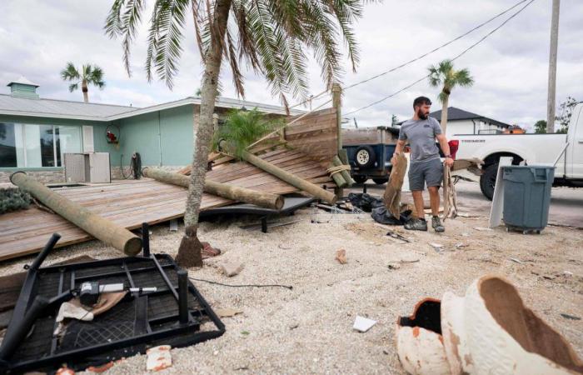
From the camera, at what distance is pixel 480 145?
28.2ft

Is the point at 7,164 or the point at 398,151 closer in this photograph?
the point at 398,151

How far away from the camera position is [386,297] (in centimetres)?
266

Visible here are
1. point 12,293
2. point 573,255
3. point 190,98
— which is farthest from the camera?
point 190,98

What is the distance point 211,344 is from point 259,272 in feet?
4.18

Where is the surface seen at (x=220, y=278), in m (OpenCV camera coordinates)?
(-0.68, 0.87, 3.13)

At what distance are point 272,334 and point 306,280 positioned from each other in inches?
38.5

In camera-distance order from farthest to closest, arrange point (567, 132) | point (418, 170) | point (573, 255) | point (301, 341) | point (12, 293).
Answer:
point (567, 132)
point (418, 170)
point (573, 255)
point (12, 293)
point (301, 341)

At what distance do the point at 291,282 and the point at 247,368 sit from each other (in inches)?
50.0

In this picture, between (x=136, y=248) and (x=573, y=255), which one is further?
(x=573, y=255)

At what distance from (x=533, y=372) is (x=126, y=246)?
10.4ft

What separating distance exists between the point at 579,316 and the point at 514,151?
275 inches

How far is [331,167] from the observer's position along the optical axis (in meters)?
7.34

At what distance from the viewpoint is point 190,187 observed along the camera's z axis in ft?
11.6

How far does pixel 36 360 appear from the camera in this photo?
1.70 meters

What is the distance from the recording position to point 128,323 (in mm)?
2158

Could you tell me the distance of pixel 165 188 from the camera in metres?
6.06

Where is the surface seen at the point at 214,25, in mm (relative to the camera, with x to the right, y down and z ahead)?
(-758, -1593, 3213)

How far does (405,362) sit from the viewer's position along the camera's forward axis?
1692mm

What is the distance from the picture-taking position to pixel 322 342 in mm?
2051

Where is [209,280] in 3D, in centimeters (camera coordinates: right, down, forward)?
(-77, 87, 307)

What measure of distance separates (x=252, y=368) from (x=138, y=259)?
1.99 meters
